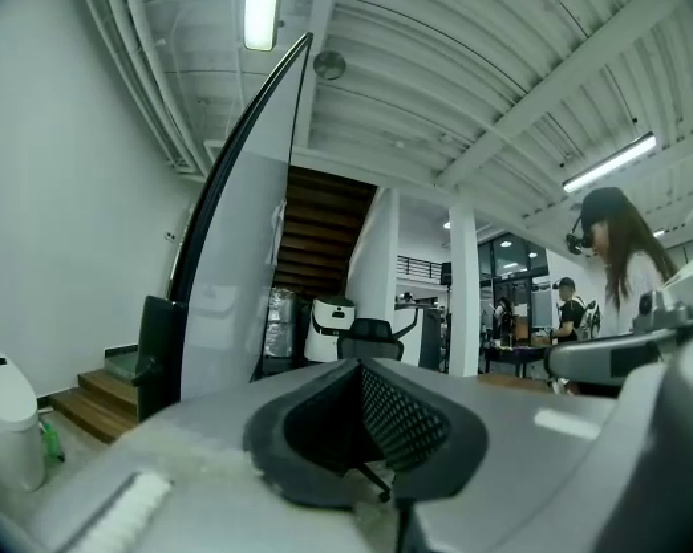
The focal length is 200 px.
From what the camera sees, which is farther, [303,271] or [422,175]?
[303,271]

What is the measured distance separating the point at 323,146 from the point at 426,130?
3.374 feet

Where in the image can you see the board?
(232, 297)

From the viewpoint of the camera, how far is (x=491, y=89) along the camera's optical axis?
94.8cm

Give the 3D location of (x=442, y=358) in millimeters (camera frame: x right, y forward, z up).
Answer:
(1223, 2375, -1081)

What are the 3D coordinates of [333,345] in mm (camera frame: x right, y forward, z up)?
(-147, 2312, -811)

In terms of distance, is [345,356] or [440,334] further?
[440,334]

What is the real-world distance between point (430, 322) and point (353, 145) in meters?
2.190

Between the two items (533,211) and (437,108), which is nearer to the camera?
(437,108)

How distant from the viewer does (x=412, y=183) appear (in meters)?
1.984

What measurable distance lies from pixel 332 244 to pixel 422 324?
1710 mm

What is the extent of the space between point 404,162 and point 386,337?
5.970 ft

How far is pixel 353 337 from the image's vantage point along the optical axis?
153.2cm

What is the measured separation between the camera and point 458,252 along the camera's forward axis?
83.56 inches

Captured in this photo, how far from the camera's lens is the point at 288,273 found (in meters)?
3.136

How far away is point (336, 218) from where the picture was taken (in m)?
2.670

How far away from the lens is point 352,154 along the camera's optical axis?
5.962ft

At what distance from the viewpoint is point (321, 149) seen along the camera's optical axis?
69.11 inches
